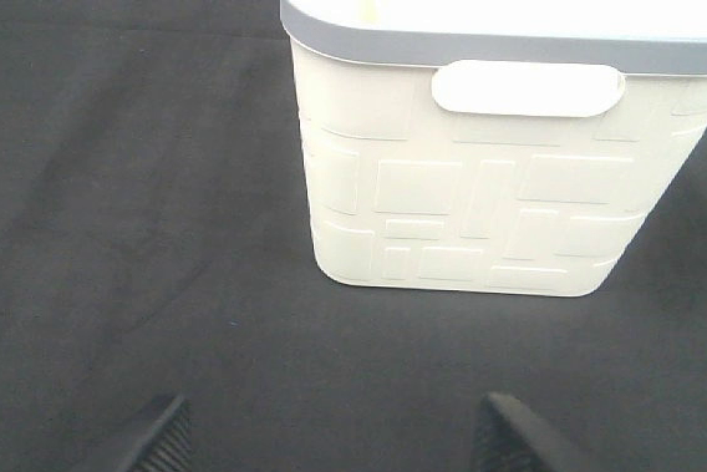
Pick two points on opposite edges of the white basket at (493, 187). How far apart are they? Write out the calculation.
Actual span ≈ 21.7 cm
Edge pixels: (303, 148), (693, 148)
Span in the image = 693 − 303 = 390 px
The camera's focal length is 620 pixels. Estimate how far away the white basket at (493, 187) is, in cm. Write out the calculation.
Distance from the camera = focal length × actual span ÷ span in the image = 620 × 21.7 ÷ 390 = 34.5 cm
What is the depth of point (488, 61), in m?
0.300
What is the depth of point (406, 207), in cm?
38.2
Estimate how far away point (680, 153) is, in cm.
34.8
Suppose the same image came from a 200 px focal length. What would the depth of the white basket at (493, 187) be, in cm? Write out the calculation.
Distance from the camera = focal length × actual span ÷ span in the image = 200 × 21.7 ÷ 390 = 11.1 cm
